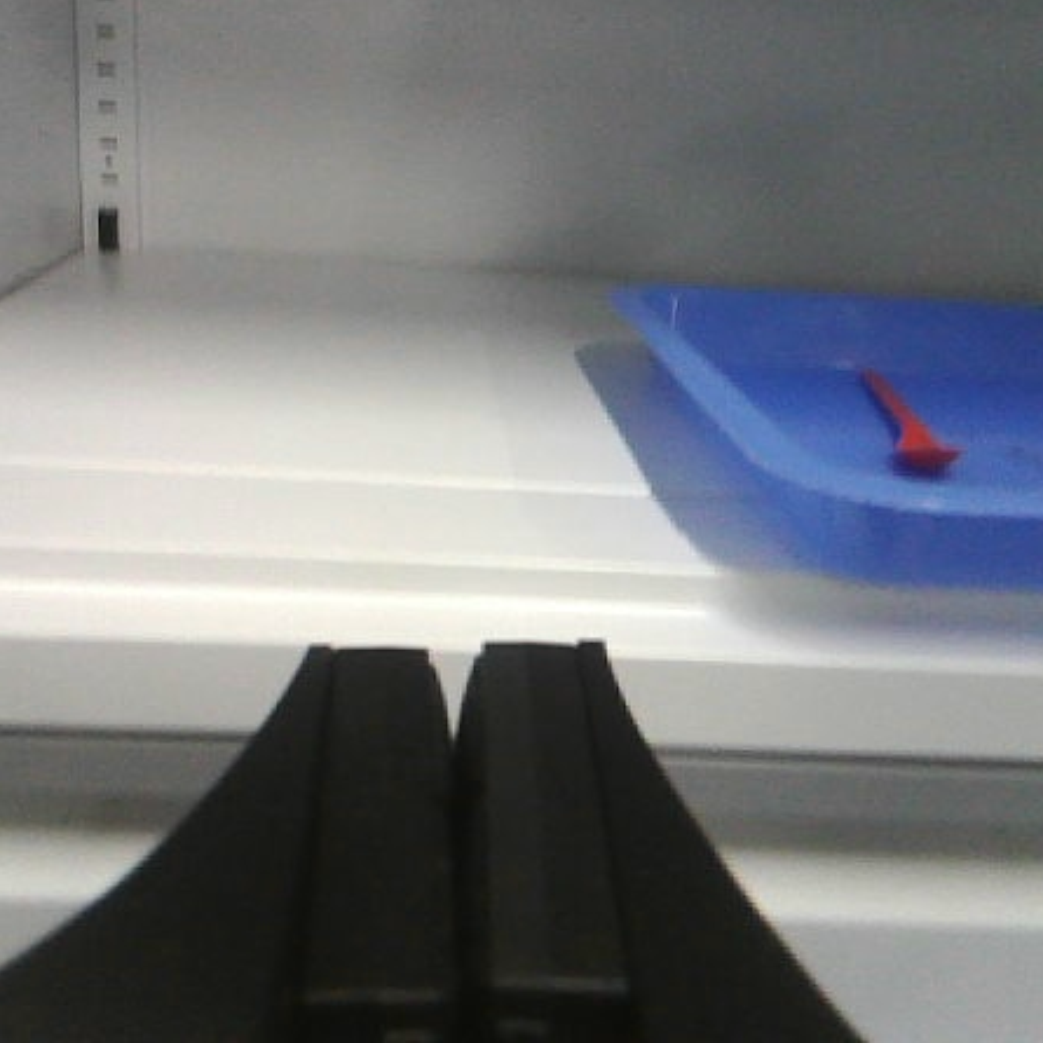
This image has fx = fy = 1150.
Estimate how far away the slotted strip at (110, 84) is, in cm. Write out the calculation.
Real span ≈ 3.0 cm
Edges: (78, 85), (137, 84)
Span in the image = √((137 - 78)² + (85 - 84)²) = 59 px
Distance from the camera = focal length × real span / span in the image = 1150 × 3.0 / 59 = 58.5 cm
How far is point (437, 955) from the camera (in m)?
0.07
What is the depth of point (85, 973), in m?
0.07
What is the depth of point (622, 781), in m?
0.09
